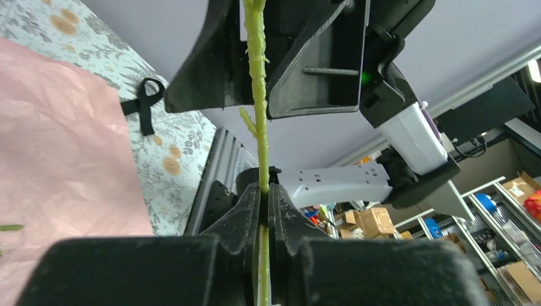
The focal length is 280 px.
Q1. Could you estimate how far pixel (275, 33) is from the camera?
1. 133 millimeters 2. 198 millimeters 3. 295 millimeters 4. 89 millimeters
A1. 2. 198 millimeters

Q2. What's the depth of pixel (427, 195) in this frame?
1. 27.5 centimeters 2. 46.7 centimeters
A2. 2. 46.7 centimeters

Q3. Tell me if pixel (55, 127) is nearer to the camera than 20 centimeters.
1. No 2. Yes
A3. 1. No

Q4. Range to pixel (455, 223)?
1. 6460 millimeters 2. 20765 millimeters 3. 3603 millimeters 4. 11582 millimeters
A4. 3. 3603 millimeters

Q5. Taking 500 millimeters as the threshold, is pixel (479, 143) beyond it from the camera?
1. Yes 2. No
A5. 1. Yes

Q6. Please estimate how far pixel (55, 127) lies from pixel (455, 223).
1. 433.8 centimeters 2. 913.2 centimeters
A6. 1. 433.8 centimeters

